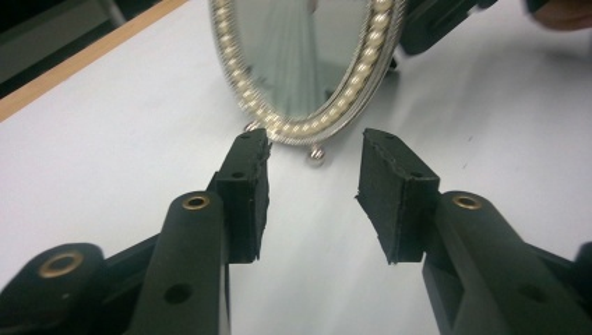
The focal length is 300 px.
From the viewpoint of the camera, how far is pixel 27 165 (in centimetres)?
24.7

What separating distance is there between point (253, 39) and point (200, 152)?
91mm

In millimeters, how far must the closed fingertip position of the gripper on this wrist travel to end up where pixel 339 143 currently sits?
112

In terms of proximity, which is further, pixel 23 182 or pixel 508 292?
pixel 23 182

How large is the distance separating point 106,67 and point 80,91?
44mm

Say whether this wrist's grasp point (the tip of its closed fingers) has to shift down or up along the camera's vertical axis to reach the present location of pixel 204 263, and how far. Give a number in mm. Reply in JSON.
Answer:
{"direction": "down", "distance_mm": 23}

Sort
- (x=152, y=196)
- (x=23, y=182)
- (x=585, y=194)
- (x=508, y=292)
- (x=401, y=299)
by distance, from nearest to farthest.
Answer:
(x=508, y=292) → (x=401, y=299) → (x=585, y=194) → (x=152, y=196) → (x=23, y=182)

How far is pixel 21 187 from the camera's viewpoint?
0.757 ft

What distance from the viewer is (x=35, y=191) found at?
22.6 centimetres

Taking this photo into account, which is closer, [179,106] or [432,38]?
[432,38]

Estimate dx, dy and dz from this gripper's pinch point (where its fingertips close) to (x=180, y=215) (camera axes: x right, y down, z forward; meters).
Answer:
(-0.033, 0.016, -0.034)

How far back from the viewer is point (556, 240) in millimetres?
152

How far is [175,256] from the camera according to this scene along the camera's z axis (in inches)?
2.40

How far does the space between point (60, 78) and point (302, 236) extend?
37.4 cm

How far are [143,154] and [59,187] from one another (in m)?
0.064

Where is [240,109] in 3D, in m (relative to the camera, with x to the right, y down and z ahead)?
(-0.047, -0.049, 0.255)

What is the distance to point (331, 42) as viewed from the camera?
0.568 feet

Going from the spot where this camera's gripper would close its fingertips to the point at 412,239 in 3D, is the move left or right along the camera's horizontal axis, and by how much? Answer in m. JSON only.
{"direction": "right", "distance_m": 0.025}

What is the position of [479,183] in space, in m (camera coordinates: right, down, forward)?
(0.109, 0.009, 0.179)

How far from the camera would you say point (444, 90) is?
0.776ft

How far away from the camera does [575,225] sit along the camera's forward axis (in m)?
0.155

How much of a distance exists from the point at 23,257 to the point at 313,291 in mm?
184

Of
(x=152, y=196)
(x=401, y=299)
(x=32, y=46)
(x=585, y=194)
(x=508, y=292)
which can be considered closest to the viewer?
(x=508, y=292)

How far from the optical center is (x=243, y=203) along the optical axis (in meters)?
0.082

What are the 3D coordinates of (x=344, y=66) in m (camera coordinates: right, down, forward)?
(0.027, -0.058, 0.173)

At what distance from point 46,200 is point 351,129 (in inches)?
8.97

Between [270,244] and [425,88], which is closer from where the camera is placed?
[270,244]
